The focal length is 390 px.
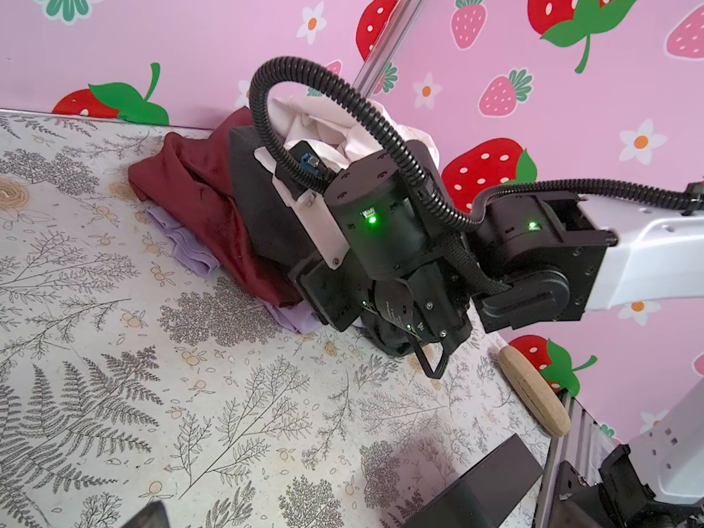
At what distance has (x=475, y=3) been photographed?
2.364 feet

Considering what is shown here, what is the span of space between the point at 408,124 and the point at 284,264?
1.720ft

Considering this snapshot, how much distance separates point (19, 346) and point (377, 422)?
32.7 cm

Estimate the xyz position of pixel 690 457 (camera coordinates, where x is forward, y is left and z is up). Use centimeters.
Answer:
(35.3, -33.2, -17.7)

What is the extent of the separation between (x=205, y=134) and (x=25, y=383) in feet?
1.408

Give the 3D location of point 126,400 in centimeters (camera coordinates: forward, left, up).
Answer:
(30.3, 17.8, -10.2)

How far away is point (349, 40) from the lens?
0.744 metres

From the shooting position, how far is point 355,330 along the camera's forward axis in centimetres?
50.8

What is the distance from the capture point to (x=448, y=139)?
0.790 m

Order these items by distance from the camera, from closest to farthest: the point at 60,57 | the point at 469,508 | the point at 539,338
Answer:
the point at 469,508
the point at 60,57
the point at 539,338

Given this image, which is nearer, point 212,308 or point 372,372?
point 212,308

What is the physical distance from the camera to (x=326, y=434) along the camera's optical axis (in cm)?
38.1

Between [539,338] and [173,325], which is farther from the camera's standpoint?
[539,338]

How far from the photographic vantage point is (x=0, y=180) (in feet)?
1.238

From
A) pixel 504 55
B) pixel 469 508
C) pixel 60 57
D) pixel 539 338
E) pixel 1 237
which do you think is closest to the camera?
pixel 469 508

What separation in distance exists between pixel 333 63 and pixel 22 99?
480 mm

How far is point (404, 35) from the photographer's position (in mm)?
799

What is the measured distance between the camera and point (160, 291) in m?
0.388

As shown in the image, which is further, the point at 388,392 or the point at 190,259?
the point at 388,392

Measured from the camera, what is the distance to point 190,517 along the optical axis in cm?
27.2

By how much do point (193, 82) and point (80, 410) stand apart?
44.7 cm

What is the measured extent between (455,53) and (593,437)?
0.724 metres

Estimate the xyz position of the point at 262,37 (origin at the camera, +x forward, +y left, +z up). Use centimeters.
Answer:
(60.8, 13.1, 31.0)
